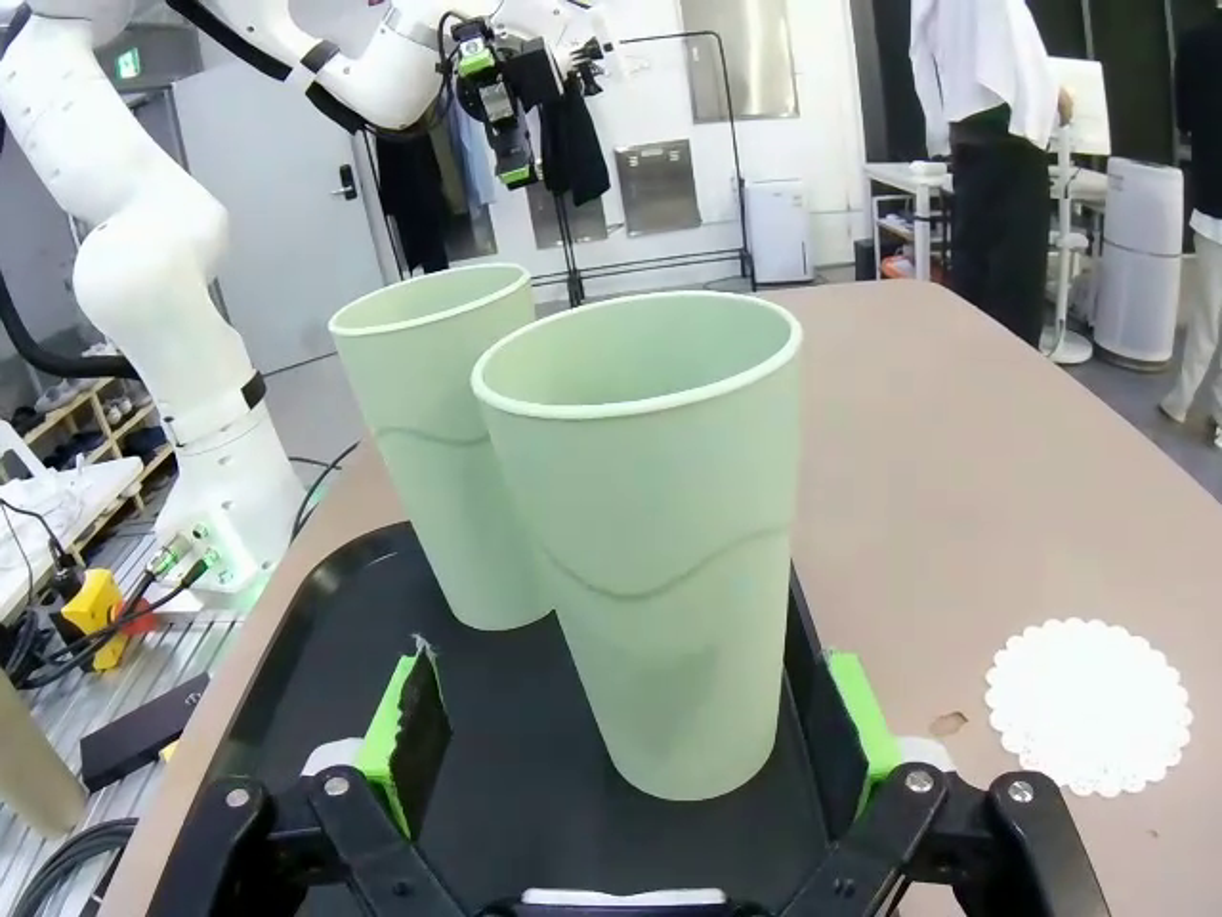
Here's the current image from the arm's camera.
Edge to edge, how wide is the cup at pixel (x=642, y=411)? Around 7.2 centimetres, I'd say.
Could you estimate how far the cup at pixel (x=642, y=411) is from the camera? Depth: 14.2 centimetres.
